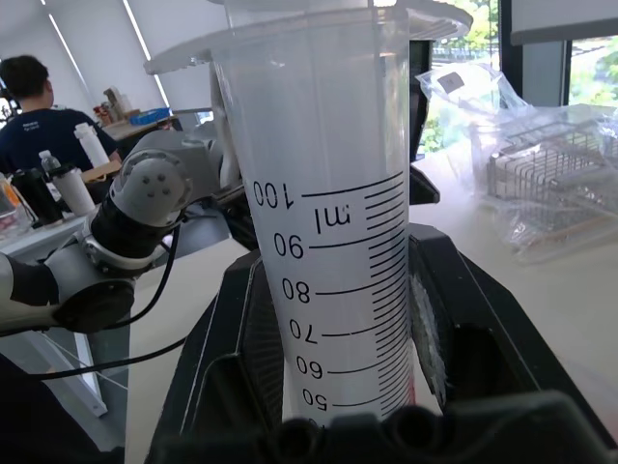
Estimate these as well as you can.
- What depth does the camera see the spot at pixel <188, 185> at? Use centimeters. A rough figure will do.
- ~28 centimeters
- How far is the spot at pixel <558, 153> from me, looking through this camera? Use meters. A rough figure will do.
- ~0.46 meters
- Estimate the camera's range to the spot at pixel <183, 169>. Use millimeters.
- ~278 millimeters
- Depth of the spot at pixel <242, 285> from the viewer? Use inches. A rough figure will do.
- ~3 inches
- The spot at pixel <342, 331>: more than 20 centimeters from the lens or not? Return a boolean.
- false
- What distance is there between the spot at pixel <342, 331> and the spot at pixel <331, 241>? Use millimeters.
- ~21 millimeters
